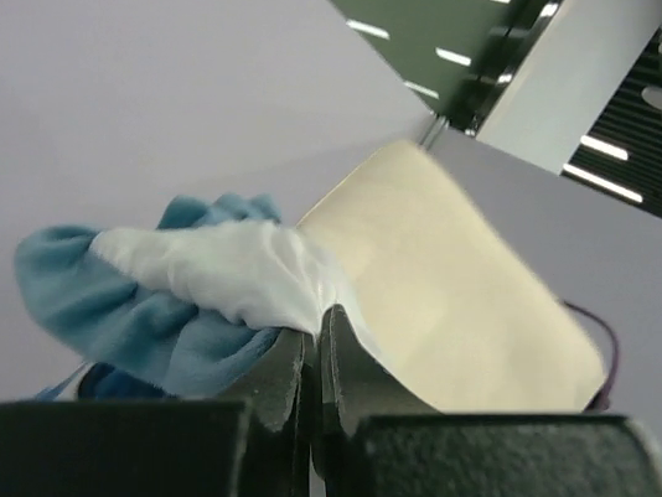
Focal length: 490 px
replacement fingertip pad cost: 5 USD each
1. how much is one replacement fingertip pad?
One replacement fingertip pad costs 5 USD.
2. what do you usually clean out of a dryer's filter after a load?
the lint
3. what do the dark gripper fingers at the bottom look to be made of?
They look like black plastic or rubber.
4. closer to camera: the spot at (105, 93) or the spot at pixel (646, 108)?
the spot at (105, 93)
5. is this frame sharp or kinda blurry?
soft and a bit blurry
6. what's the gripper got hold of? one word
cloth
7. Which has the lower depth value, the spot at pixel (134, 213) or the spot at pixel (108, 43)?
the spot at pixel (108, 43)
